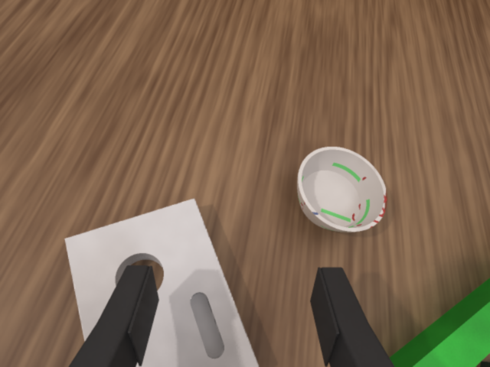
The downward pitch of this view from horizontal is 61 degrees.
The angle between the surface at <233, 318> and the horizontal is 0 degrees.
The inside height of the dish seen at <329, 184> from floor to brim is 0.018 m.
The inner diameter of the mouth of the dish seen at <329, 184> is 0.054 m.
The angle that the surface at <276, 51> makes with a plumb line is 90 degrees.
